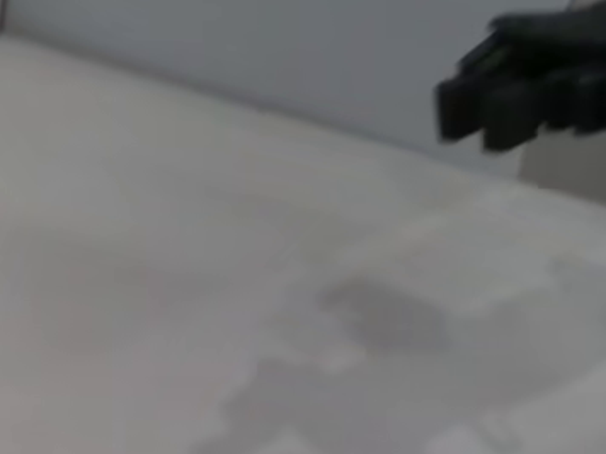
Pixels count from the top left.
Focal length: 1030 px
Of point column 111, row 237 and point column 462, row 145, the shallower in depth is point column 111, row 237.
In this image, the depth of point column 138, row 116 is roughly 0.671 m.
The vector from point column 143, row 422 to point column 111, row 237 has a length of 0.146 m.
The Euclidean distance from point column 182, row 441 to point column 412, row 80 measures 0.422 m.
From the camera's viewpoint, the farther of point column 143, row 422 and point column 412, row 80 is point column 412, row 80.
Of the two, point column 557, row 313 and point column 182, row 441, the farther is point column 557, row 313.
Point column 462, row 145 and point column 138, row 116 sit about 0.234 m from each other.
